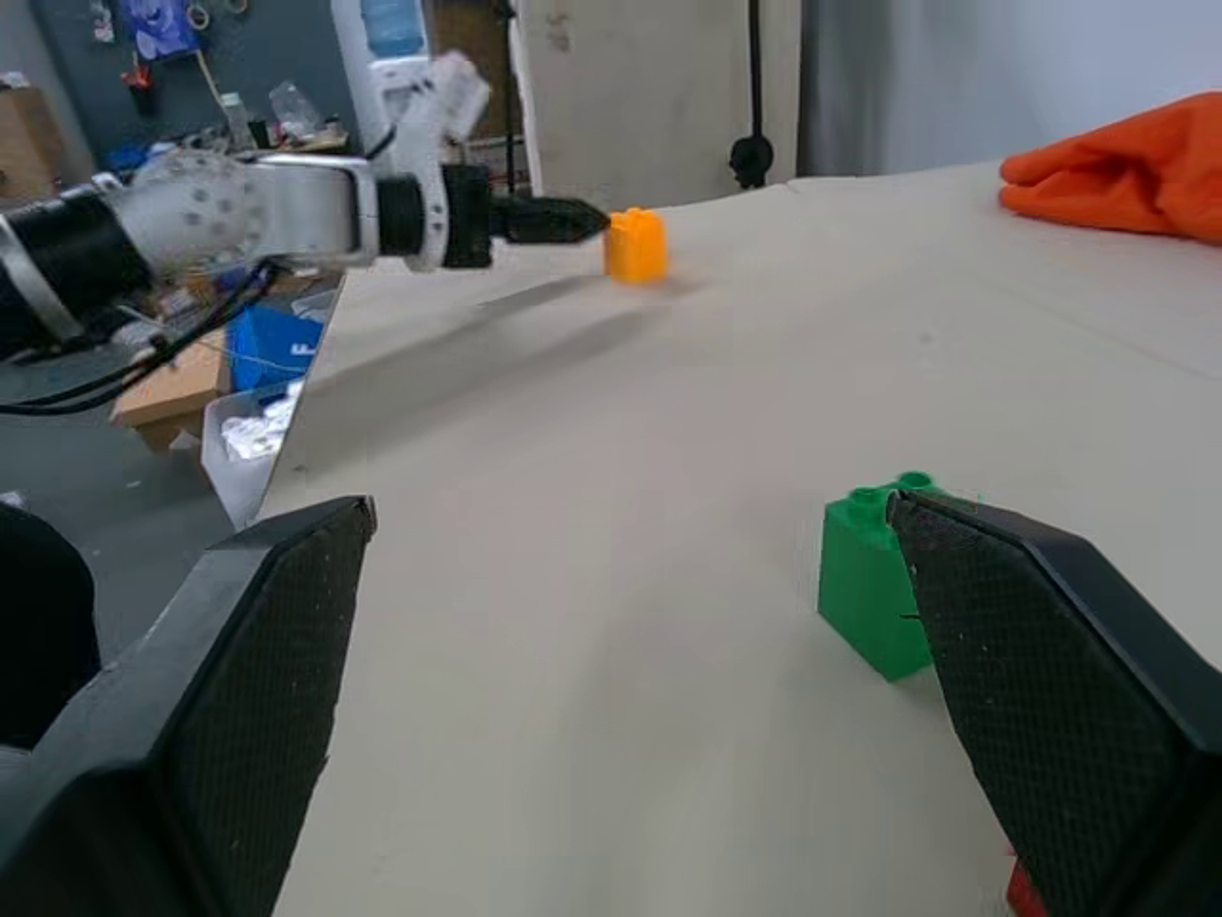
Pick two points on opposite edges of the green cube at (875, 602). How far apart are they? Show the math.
Actual size ≈ 5.0 cm
Opposite edges: (871, 668), (885, 485)
Size in the image = √((885 - 871)² + (668 - 485)²) = 184 px
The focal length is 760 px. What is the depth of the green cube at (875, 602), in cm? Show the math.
Depth = focal length · actual size / size in the image = 760 · 5.0 / 184 = 20.7 cm
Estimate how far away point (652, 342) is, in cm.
41.5
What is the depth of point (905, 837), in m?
0.160
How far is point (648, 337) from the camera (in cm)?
42.4
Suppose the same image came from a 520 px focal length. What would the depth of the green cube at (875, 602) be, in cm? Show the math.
Depth = focal length · actual size / size in the image = 520 · 5.0 / 184 = 14.1 cm
